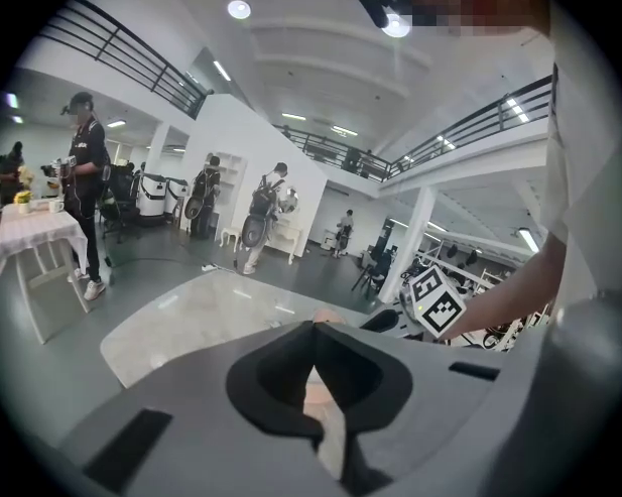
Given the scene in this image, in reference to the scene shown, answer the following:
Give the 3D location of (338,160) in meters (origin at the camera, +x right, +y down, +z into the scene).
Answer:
(0.888, -2.893, 4.554)

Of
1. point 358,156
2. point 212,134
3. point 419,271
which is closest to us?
point 419,271

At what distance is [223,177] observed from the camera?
2990 millimetres

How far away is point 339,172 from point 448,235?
3.602m

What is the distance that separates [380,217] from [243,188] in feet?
14.013

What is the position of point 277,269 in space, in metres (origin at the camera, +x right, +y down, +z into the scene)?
(-0.626, 0.399, 2.809)

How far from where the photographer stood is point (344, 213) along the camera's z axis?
4824 mm

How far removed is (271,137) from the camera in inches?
116.83

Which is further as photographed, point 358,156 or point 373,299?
point 358,156

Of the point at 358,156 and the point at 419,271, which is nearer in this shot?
the point at 419,271

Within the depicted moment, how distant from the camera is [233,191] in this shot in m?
3.105

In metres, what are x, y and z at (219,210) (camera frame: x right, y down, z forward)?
(-2.077, -0.868, 3.100)

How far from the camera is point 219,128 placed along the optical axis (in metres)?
2.785

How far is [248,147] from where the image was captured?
2976 millimetres

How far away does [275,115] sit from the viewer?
5.967 meters

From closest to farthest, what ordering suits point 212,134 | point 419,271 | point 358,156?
1. point 419,271
2. point 212,134
3. point 358,156

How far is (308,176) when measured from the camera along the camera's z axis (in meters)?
3.254

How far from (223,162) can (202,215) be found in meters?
1.284

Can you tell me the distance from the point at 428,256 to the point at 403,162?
351.3 centimetres

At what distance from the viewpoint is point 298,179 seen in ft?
10.671

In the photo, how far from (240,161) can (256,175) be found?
0.492 m

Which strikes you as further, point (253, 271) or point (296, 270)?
point (296, 270)

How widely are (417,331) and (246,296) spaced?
588mm
